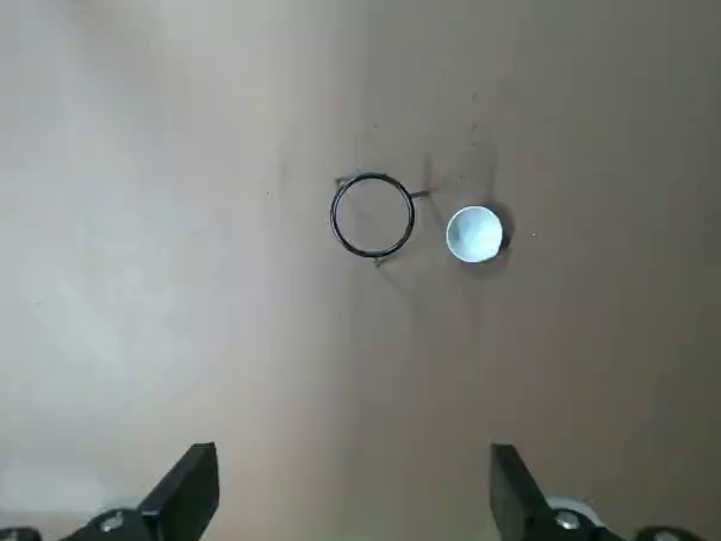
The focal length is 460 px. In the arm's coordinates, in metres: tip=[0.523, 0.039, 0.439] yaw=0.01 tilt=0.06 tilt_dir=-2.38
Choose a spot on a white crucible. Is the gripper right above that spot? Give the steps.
White crucible: pixel (476, 232)
Spot straight below the gripper: (391, 278)
Gap right in the picture ≈ 0.104 m
Gap up in the picture ≈ 0.058 m
Picture right, in the arm's axes = (cos(yaw), sin(yaw)) = (cos(0.01), sin(0.01)) = (1.000, 0.010)
Picture up, in the arm's axes = (-sin(yaw), cos(yaw)) = (-0.010, 1.000)
Move = gap right × picture right + gap up × picture up = 0.104 × (1.000, 0.010) + 0.058 × (-0.010, 1.000) = (0.103, 0.059) m
New position = tip + move = (0.523, 0.039) + (0.103, 0.059) = (0.626, 0.098) m
Length of the move = √(0.103² + 0.059²) = 0.119 m
Lined up (within 0.02 m)? 0.119 ≥ 0.02, so no
